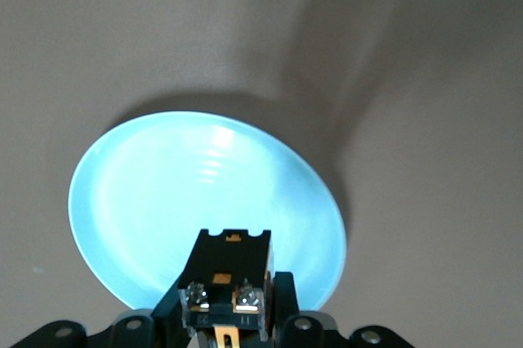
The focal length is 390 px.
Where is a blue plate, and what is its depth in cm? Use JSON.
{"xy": [167, 176], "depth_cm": 24.7}
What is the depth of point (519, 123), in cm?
20.7
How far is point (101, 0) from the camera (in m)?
0.209
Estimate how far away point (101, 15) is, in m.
0.213
